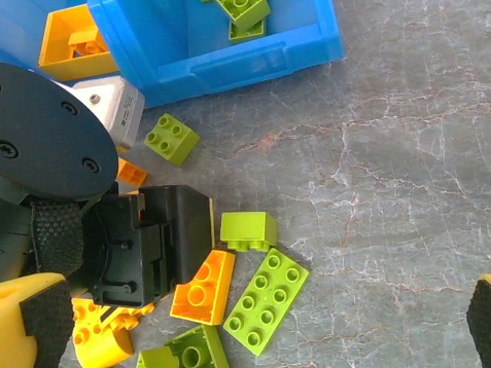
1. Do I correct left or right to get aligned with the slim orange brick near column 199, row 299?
Left.
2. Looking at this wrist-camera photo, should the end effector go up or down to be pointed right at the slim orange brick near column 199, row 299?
Down.
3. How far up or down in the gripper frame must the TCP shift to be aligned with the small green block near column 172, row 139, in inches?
Down 2.8 inches.
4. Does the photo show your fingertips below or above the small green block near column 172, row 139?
Below.
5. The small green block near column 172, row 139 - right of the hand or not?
No.
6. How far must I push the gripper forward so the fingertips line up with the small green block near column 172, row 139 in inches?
9.0 inches.
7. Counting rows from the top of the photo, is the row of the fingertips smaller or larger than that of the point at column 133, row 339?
Smaller.
